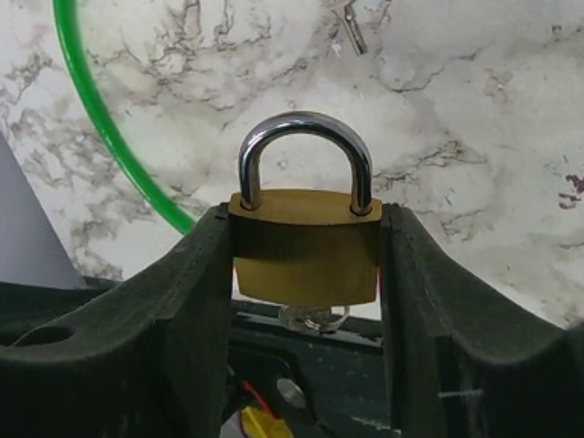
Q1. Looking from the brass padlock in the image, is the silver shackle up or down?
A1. Up

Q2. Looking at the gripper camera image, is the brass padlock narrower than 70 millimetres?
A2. Yes

